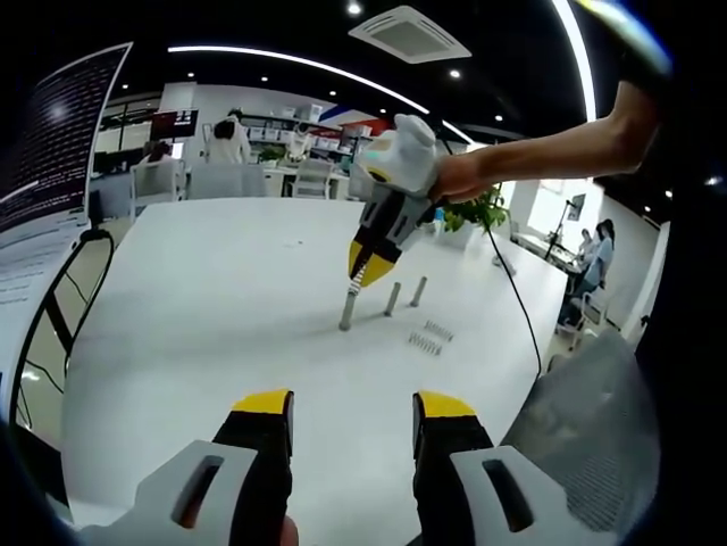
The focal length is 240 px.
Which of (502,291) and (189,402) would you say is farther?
(502,291)

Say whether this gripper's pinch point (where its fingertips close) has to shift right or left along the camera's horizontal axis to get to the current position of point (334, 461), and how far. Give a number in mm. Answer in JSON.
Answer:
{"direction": "left", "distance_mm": 24}

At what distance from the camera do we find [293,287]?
0.413 m

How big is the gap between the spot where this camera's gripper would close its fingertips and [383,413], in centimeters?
14.3

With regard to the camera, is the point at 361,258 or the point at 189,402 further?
the point at 361,258

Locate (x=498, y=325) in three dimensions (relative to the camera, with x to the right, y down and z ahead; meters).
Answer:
(0.300, 0.091, 0.444)

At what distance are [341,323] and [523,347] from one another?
368 mm

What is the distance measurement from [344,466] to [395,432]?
2.62 inches

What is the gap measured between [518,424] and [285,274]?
47.4 cm

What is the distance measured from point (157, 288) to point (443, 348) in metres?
0.487

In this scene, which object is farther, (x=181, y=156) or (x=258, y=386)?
(x=181, y=156)

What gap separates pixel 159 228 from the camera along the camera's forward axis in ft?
1.700

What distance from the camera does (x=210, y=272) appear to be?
390mm

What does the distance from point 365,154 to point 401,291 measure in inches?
12.42

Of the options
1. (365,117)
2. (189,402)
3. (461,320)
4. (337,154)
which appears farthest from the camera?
(365,117)

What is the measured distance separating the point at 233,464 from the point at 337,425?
185 mm

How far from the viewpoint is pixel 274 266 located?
1.522 ft

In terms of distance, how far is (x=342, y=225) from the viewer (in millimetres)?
830

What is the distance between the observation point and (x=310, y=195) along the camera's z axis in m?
3.087

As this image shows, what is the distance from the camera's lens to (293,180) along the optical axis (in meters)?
3.016

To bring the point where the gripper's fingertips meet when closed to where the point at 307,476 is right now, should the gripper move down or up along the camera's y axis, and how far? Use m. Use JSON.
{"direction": "down", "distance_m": 0.106}

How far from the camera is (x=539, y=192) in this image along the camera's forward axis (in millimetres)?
3977

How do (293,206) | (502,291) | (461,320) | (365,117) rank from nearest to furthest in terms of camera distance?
(461,320), (502,291), (293,206), (365,117)

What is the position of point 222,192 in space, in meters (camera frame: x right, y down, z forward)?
(-0.688, -0.458, 1.024)

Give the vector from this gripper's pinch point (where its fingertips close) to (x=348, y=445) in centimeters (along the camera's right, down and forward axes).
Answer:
(-1.2, 9.4, 7.4)

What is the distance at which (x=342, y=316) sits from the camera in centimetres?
33.5

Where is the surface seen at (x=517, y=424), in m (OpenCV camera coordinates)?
(0.228, 0.202, 0.241)
